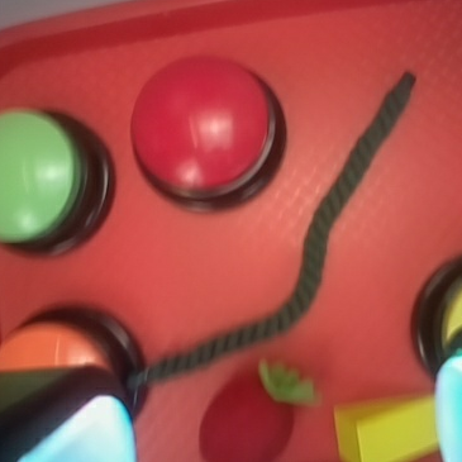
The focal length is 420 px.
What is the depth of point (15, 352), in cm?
21.4
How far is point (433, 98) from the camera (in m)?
0.242
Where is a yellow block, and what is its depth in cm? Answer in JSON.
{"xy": [382, 434], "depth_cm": 22.3}
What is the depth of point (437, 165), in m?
0.240
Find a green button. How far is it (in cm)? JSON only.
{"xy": [18, 184], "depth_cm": 21.4}
